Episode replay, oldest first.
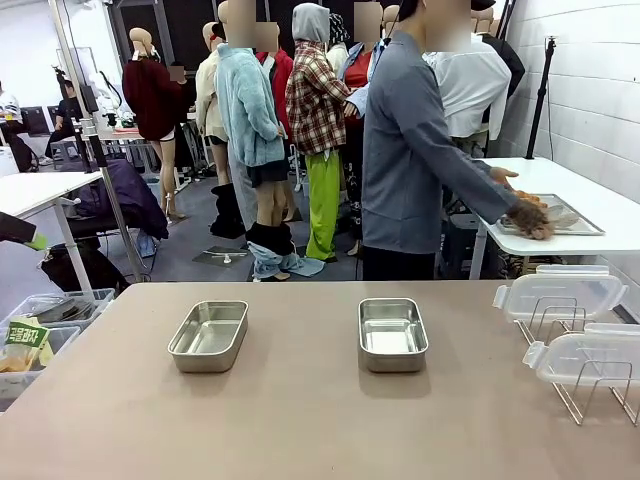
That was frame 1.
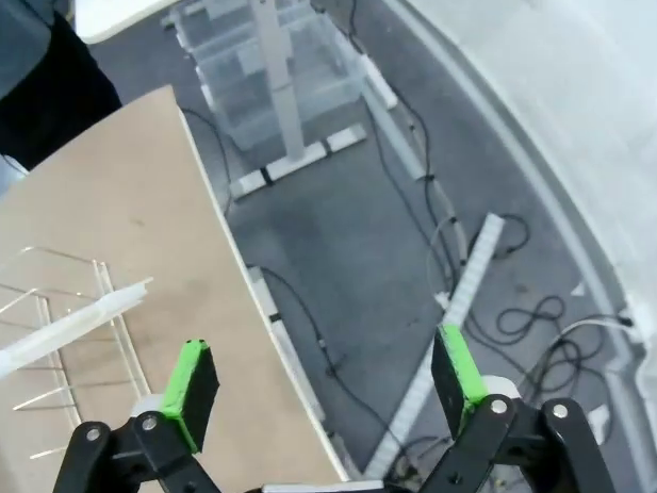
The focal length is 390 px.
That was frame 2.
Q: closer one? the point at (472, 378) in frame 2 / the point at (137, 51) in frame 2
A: The point at (472, 378) in frame 2
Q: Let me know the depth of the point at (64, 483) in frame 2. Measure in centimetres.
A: 6.0 centimetres
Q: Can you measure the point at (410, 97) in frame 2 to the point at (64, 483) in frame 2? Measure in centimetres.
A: 171.6 centimetres
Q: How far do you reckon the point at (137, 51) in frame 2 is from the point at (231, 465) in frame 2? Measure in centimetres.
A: 203.1 centimetres
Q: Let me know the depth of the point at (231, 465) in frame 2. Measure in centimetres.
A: 27.5 centimetres
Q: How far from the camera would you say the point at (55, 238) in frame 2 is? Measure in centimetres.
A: 34.4 centimetres
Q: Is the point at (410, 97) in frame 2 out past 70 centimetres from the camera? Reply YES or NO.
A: YES
